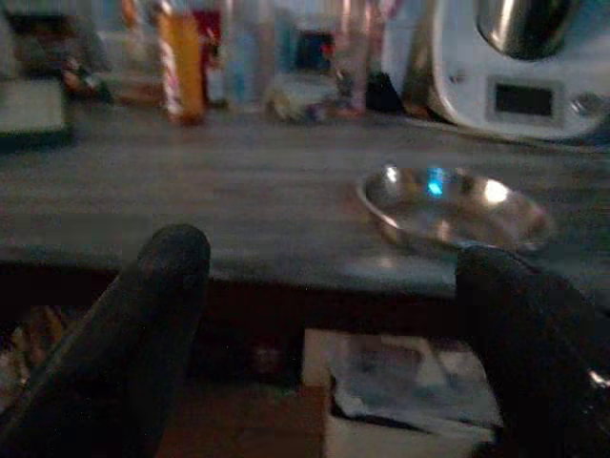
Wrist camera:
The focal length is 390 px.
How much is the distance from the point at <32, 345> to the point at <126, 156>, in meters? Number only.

0.617

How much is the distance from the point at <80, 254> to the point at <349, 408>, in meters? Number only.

0.564

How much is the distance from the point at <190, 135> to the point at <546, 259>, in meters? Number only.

0.449

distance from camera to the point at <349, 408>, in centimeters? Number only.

68.9

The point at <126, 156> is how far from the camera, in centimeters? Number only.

45.5

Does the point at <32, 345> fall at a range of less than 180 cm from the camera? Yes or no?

Yes

